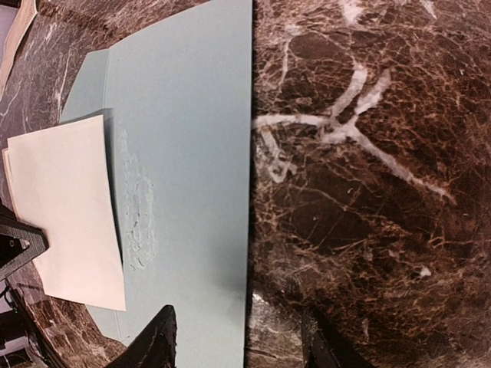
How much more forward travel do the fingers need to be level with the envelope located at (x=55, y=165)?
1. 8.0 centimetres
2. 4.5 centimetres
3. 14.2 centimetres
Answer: 1.
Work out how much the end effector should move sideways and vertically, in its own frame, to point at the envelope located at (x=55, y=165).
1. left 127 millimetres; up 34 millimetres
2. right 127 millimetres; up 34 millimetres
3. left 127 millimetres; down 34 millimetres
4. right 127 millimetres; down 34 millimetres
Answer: 1.
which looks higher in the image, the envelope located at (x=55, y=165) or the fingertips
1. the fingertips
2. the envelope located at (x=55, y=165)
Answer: 2.
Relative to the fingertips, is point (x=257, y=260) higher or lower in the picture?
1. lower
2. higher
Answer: 2.
